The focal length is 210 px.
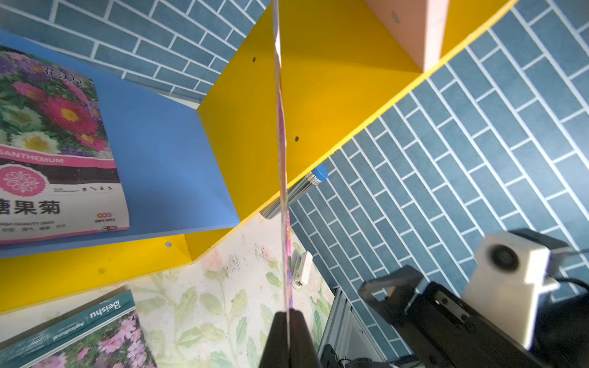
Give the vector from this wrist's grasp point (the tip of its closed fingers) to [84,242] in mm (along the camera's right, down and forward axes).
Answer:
(-155, -18, 62)

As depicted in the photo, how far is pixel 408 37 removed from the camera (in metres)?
0.163

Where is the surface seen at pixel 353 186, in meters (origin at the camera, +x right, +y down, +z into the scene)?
(0.198, -0.028, 0.618)

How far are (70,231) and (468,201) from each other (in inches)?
27.83

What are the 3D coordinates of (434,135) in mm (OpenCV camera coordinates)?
(363, -143, 511)

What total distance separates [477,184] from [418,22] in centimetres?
52.3

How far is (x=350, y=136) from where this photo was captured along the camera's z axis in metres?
0.218

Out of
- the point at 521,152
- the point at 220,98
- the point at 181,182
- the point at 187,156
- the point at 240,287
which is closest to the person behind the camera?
the point at 181,182

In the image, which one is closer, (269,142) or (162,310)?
(269,142)

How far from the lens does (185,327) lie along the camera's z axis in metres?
0.304

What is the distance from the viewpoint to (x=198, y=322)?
321 mm

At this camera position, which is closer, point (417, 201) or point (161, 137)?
point (161, 137)

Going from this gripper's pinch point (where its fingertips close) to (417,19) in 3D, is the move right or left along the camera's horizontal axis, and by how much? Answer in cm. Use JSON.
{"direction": "right", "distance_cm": 8.4}

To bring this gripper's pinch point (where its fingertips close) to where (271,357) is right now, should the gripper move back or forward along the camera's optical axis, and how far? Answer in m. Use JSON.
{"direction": "back", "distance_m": 0.030}

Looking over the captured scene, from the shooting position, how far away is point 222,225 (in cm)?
26.7

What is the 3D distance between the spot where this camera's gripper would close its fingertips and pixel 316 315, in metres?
0.512

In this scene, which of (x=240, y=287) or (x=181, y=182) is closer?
(x=181, y=182)

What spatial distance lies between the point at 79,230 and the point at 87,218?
0.034 feet

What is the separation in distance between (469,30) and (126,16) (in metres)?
0.526

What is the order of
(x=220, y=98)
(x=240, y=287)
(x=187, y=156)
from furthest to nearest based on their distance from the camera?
(x=240, y=287) → (x=220, y=98) → (x=187, y=156)

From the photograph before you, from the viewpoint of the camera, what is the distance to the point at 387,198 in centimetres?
58.7

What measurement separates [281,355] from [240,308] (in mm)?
363

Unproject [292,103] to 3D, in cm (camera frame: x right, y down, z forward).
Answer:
(0.6, -10.5, 24.7)

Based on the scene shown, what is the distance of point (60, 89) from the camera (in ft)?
0.638

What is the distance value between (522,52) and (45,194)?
0.763 metres

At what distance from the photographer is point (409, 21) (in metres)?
0.146

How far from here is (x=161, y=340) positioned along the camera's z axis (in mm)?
275
